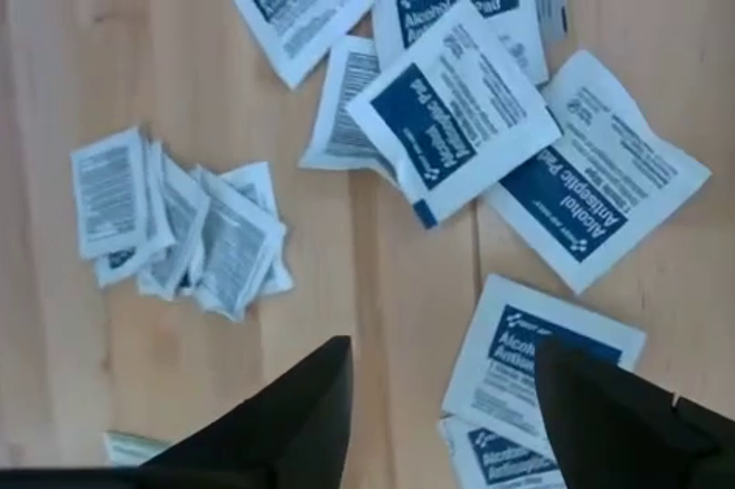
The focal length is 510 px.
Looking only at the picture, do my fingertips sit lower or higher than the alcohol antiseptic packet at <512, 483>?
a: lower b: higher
b
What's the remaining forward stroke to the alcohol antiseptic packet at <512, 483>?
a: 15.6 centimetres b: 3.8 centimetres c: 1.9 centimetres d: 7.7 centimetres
b
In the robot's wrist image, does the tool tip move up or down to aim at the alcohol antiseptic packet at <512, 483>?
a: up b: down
b
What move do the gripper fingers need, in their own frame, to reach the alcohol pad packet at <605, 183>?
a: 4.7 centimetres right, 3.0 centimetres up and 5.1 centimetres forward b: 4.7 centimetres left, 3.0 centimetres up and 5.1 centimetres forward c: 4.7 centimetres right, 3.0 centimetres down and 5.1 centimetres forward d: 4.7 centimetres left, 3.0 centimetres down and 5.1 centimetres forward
a
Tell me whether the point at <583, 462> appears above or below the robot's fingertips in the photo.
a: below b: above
a
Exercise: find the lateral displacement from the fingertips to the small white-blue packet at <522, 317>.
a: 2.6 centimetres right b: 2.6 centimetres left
a
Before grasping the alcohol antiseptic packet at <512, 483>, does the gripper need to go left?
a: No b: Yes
a
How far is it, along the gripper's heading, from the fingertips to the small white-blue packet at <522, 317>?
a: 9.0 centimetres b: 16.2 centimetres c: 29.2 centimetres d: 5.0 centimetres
d
